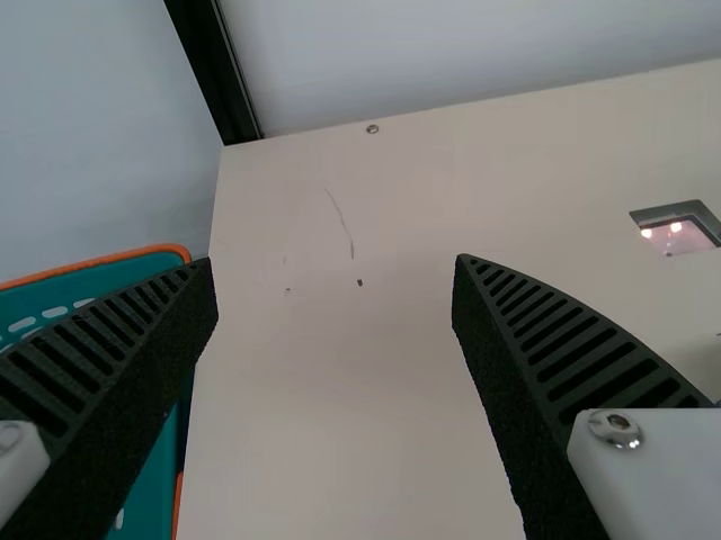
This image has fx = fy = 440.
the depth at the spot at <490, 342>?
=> ~10.2 cm
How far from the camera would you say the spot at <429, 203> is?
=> ~40.1 cm
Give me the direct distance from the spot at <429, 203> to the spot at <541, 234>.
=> ~10.0 cm
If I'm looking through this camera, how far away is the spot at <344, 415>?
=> ~28.6 cm
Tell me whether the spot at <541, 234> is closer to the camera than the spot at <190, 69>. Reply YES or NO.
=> YES
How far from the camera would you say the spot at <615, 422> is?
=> ~6.8 cm
